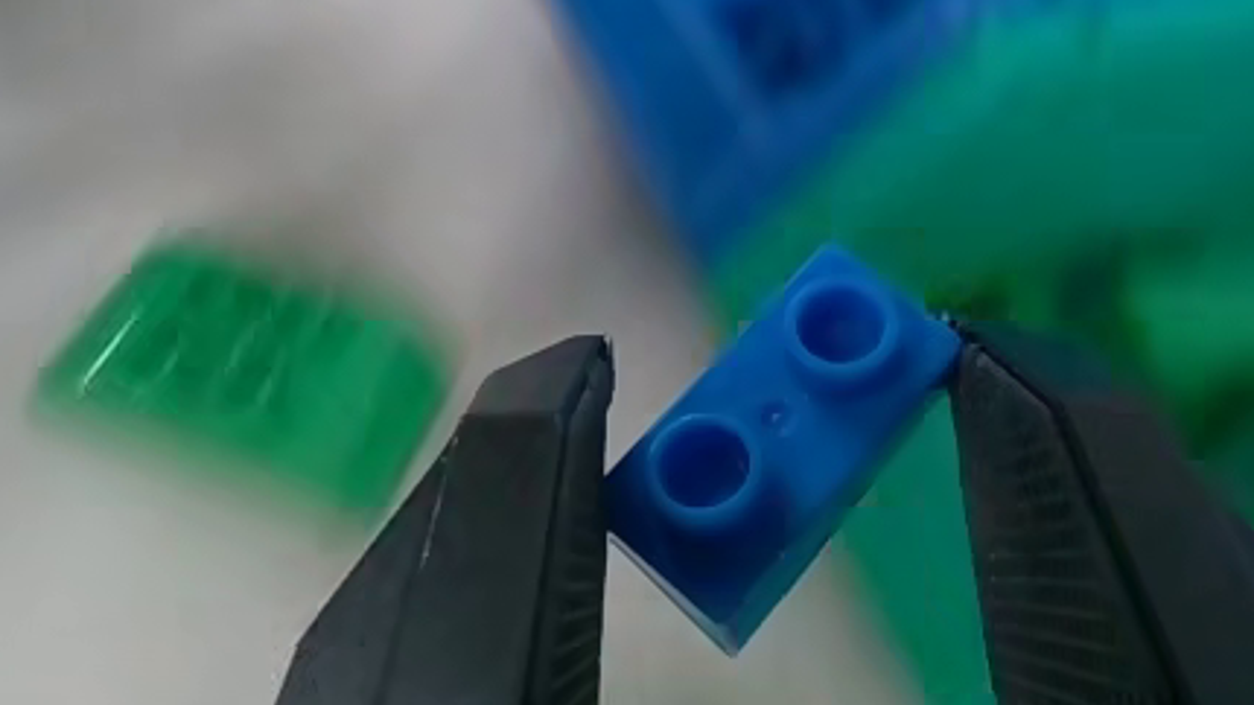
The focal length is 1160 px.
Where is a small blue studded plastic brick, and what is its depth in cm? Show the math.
Pixel: (780, 429)
Edges: (656, 584), (895, 286)
Span in the image = √((895 - 656)² + (584 - 286)²) = 382 px
Real span ≈ 3.1 cm
Distance from the camera = focal length · real span / span in the image = 1160 · 3.1 / 382 = 9.4 cm
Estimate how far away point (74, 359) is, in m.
0.19
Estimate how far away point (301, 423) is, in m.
0.19
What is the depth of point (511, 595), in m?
0.07
